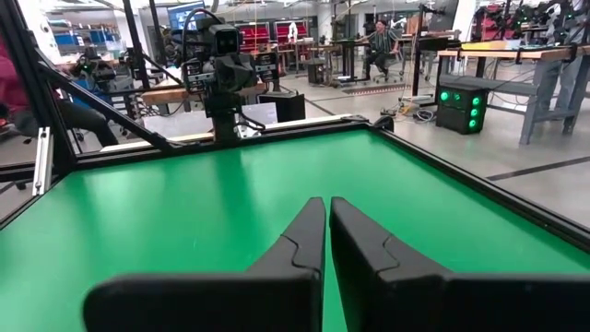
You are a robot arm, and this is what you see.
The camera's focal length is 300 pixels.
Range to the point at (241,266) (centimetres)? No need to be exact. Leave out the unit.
33
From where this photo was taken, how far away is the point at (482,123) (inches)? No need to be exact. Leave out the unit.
127
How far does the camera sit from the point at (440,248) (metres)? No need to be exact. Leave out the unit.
0.34
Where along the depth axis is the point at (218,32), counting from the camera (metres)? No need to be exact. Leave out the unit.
0.53
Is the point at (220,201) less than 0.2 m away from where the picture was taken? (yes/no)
no
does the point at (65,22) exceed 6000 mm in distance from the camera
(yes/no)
no
